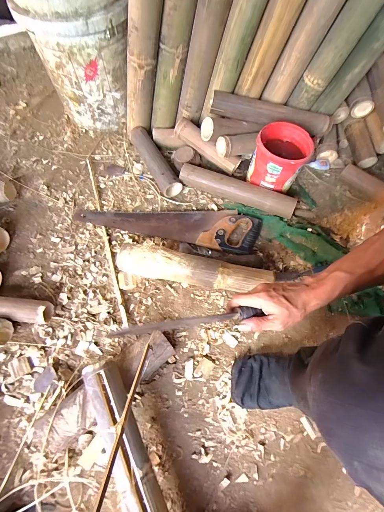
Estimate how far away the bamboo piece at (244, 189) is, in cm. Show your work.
Opposite edges: (179, 173), (294, 210)
Real span ≈ 34.4 cm
Span in pixels = sqrt((294 - 179)^2 + (210 - 173)^2) = 121 px
Focal length ≈ 260 px
Depth = focal length * real span / span in pixels = 260 * 34.4 / 121 = 73.9 cm
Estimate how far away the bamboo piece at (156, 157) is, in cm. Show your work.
Opposite edges: (133, 128), (176, 195)
Real span ≈ 24.4 cm
Span in pixels = sqrt((176 - 133)^2 + (195 - 128)^2) = 80 px
Depth = focal length * real span / span in pixels = 260 * 24.4 / 80 = 79.3 cm
